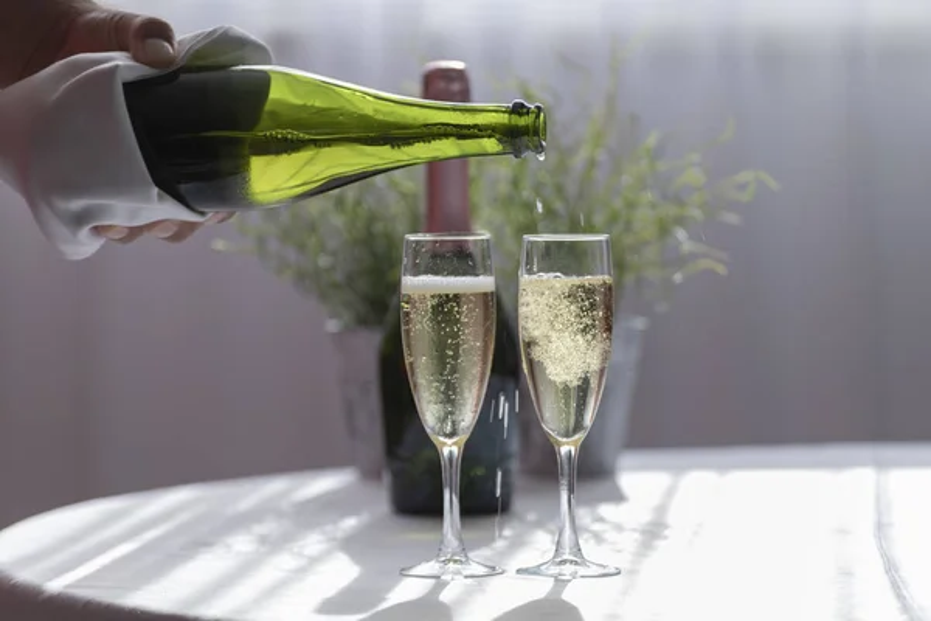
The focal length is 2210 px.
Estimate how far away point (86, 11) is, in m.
1.571
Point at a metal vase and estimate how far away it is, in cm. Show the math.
Position in the image: (605, 416)
Opposite edges: (546, 475), (647, 320)
Span in pixels = sqrt((647 - 546)**2 + (475 - 320)**2) = 185 px
Physical span ~ 13.7 cm
Depth = focal length * physical span / span in pixels = 2210 * 13.7 / 185 = 163.7 cm
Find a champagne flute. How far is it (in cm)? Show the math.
Position in the image: (447, 364)
Opposite edges: (447, 236), (450, 578)
Span in pixels = sqrt((450 - 447)**2 + (578 - 236)**2) = 342 px
Physical span ~ 20.1 cm
Depth = focal length * physical span / span in pixels = 2210 * 20.1 / 342 = 129.9 cm
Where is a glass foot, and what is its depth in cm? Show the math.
Position in the image: (452, 568)
Opposite edges: (401, 570), (501, 568)
Span in pixels = sqrt((501 - 401)**2 + (570 - 568)**2) = 100 px
Physical span ~ 5.7 cm
Depth = focal length * physical span / span in pixels = 2210 * 5.7 / 100 = 126.0 cm
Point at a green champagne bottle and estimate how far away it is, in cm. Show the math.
Position in the image: (303, 132)
Opposite edges: (135, 135), (545, 132)
Span in pixels = sqrt((545 - 135)**2 + (135 - 132)**2) = 410 px
Physical span ~ 25.9 cm
Depth = focal length * physical span / span in pixels = 2210 * 25.9 / 410 = 139.6 cm
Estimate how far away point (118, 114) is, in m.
1.306
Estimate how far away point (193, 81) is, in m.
1.367
